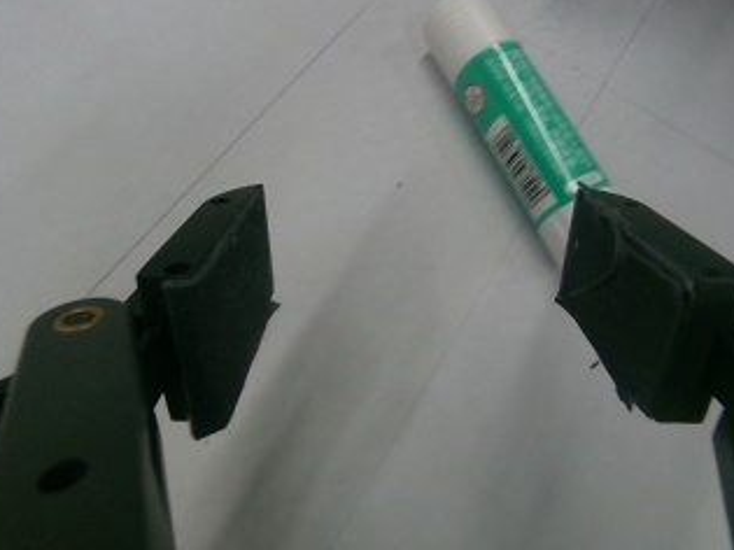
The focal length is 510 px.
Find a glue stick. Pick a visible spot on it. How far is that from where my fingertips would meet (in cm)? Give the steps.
Where the fingertips would meet: at (407, 248), depth ≈ 10.8 cm
Glue stick: at (513, 113), depth ≈ 15.2 cm
Ahead = object depth - fingertip depth = 15.2 - 10.8 = 4.4 cm
Right of the fingertips ≈ 3.4 cm
Down from the fingertips ≈ -4.3 cm
Total distance = sqrt(ahead^2 + right^2 + down^2) = sqrt(4.4^2 + 3.4^2 + (-4.3)^2) = 7.0 cm
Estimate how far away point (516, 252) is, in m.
0.163
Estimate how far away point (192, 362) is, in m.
0.080
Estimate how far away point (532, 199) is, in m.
0.152
